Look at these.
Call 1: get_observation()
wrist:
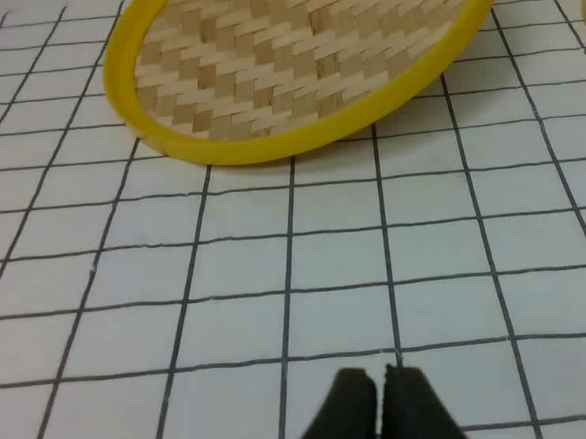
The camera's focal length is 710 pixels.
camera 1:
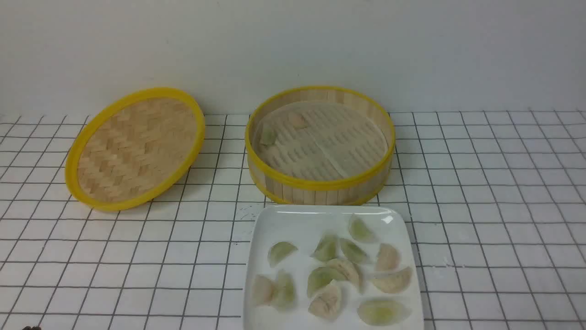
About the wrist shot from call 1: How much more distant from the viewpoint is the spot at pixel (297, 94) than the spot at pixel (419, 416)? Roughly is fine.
Around 314 millimeters deeper.

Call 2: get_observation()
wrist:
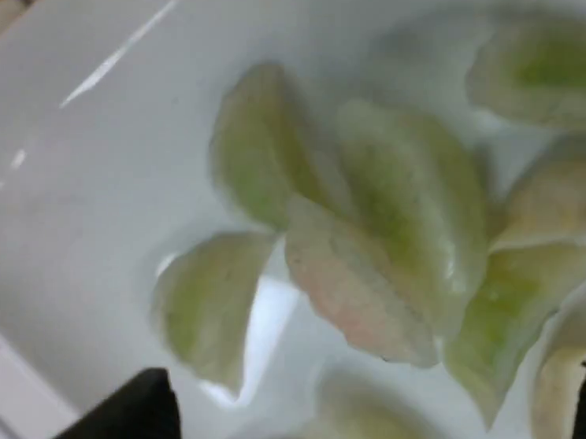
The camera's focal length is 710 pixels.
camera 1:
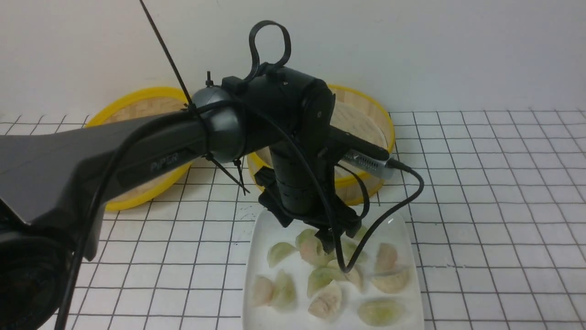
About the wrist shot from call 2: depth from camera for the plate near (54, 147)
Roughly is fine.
It's about 174 millimeters away.

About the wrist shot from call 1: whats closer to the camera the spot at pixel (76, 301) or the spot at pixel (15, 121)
Looks like the spot at pixel (76, 301).

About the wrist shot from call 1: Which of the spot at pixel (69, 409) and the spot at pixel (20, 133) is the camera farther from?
The spot at pixel (20, 133) sits farther back.

